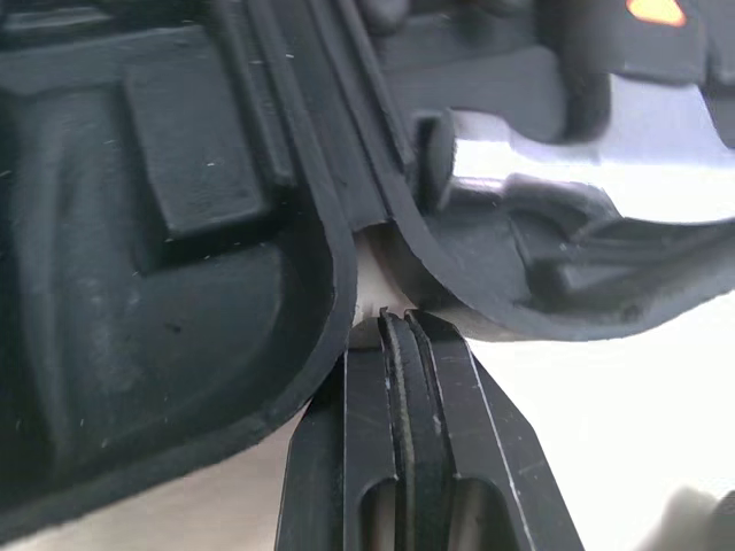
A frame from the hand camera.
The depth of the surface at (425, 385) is seven centimetres.
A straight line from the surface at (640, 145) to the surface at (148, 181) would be eleven centimetres long.
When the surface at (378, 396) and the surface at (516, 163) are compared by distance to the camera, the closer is the surface at (378, 396).
